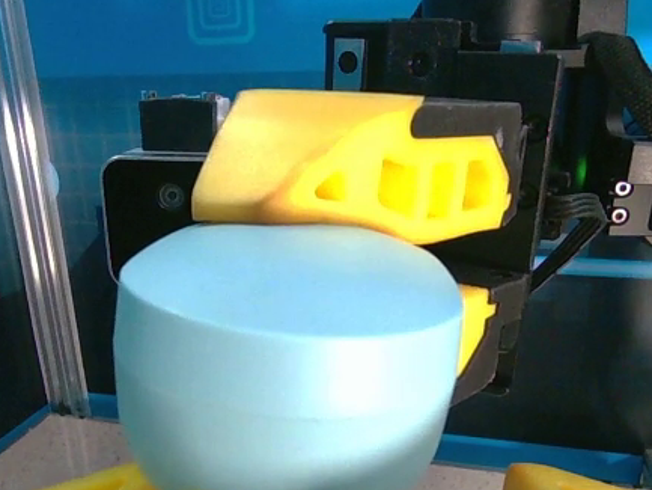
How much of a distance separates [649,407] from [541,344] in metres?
0.134

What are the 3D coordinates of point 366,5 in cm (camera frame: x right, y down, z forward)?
(4.0, -23.5, 59.0)

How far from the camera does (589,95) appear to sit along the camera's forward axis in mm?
219

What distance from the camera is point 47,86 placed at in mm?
698

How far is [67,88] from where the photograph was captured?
2.270ft

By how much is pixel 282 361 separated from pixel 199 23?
0.639 metres

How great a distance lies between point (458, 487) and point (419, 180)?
1.823 feet

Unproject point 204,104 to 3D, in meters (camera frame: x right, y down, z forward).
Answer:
(-0.036, -0.041, 0.176)

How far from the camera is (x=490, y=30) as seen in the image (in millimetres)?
201

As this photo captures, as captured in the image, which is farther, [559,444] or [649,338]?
[559,444]

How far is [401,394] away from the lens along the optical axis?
0.065 m

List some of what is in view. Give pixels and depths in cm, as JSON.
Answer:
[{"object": "pale blue case", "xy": [288, 386], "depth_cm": 6.0}]

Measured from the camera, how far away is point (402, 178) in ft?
0.323

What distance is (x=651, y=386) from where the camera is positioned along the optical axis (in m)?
0.609

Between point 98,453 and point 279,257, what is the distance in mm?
670

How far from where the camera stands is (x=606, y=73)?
206mm

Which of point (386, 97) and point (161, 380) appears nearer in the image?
point (161, 380)

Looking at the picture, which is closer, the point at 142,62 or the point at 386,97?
the point at 386,97
